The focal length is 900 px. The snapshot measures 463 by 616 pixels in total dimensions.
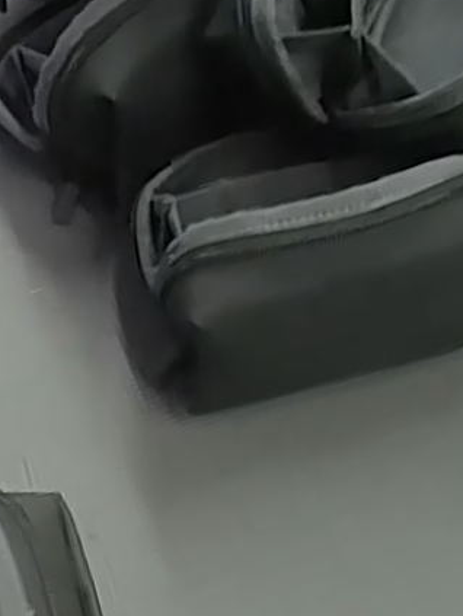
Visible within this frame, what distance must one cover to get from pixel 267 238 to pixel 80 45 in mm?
139

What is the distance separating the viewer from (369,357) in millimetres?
426

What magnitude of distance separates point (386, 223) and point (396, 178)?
18 mm

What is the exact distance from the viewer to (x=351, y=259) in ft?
1.171

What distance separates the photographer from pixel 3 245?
478 millimetres

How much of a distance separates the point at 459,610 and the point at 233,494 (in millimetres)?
151

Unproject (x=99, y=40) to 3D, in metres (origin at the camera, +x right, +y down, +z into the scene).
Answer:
(-0.060, -0.122, 0.408)

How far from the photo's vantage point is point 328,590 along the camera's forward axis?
54.1cm

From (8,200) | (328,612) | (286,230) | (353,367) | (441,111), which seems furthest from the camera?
(328,612)

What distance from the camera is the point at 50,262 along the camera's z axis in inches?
18.81

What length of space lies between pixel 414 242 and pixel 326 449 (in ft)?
0.663

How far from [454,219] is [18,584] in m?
0.221

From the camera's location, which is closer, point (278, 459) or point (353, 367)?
point (353, 367)

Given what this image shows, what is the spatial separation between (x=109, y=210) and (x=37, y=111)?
69 millimetres

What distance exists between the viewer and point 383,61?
38.3 centimetres

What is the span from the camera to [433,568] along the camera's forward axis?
21.54 inches

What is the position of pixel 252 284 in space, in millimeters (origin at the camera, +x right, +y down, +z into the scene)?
(8, -9, 349)

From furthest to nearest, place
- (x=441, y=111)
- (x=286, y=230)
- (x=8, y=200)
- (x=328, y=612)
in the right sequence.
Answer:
(x=328, y=612)
(x=8, y=200)
(x=441, y=111)
(x=286, y=230)

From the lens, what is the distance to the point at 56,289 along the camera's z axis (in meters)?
0.476

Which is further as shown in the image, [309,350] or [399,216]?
[309,350]

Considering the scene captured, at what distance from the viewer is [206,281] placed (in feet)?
1.148

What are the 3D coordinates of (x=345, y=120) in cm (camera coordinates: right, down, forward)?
(5.1, -8.4, 41.0)
